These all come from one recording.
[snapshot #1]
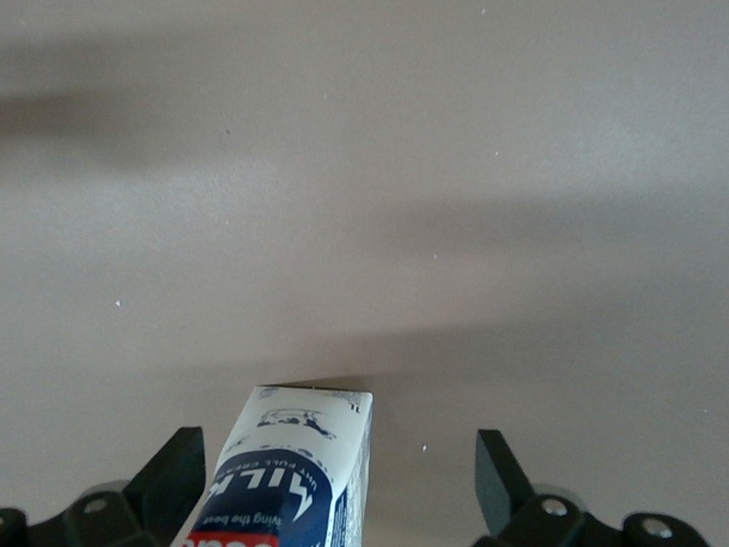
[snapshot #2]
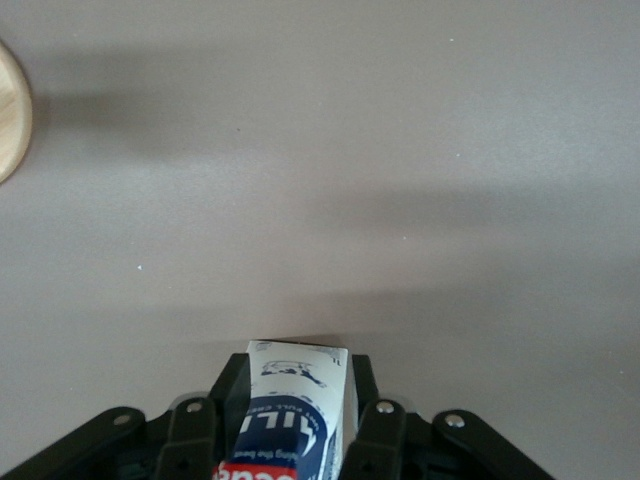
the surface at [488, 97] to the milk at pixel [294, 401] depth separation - 86mm
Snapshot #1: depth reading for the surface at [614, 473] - 308mm
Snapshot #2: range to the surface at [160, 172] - 279mm
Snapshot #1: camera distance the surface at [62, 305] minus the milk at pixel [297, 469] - 110mm
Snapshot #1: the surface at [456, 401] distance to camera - 299mm
